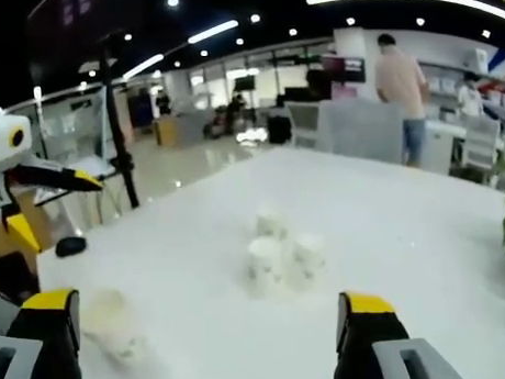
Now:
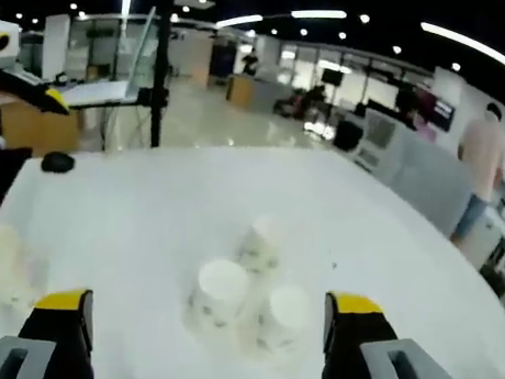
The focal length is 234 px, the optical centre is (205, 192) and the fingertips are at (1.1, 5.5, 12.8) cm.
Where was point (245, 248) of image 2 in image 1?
[261, 232]
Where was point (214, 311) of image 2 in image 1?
[271, 267]
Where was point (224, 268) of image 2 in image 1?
[261, 241]
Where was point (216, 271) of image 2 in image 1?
[259, 243]
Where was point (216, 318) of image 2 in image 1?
[274, 272]
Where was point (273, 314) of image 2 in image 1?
[305, 247]
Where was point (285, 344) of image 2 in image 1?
[323, 265]
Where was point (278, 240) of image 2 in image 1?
[279, 217]
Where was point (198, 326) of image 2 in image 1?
[264, 287]
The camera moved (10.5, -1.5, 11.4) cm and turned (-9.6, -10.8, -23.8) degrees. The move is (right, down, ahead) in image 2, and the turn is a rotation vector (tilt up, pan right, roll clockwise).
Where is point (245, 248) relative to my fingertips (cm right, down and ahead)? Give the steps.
Match in image 1: (261, 232)
Lens distortion: small
With the camera's turn undone = (261, 232) rotated by (9.6, 10.8, 23.8) degrees = (293, 224)
Shift in x = 293 - 245 = 48 px
Pixels from centre = 293 - 205 = 88 px
Depth = (focal length * move right - pixels from centre * move ahead) / shift = (234 * 10.5 - 88 * 11.4) / 48 = (2457 - 1003.2) / 48 = 1453.8 / 48 = 30.3 cm
Right of the camera: about 5.4 cm
Down from the camera: about 7.5 cm
From the fingertips = (right, down, depth) - fingertips = (5.4, 7.5, 30.3) - (1.1, 5.5, 12.8) = (4.3, 2.0, 17.5) cm
Would closing now pinch that exact spot? no
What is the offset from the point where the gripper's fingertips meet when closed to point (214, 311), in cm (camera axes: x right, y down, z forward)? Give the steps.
Match in image 1: (271, 267)
Lens distortion: large, but it has little effect on this depth
With the camera's turn undone = (271, 267) rotated by (9.6, 10.8, 23.8) degrees = (287, 259)
Shift in x = 287 - 214 = 73 px
Pixels from centre = 287 - 205 = 82 px
Depth = (focal length * move right - pixels from centre * move ahead) / shift = (234 * 10.5 - 82 * 11.4) / 73 = (2457 - 934.8) / 73 = 1522.2 / 73 = 20.9 cm
Right of the camera: about 0.9 cm
Down from the camera: about 11.7 cm
From the fingertips = (right, down, depth) - fingertips = (0.9, 11.7, 20.9) - (1.1, 5.5, 12.8) = (-0.2, 6.2, 8.1) cm
Would closing now pinch that exact spot? no
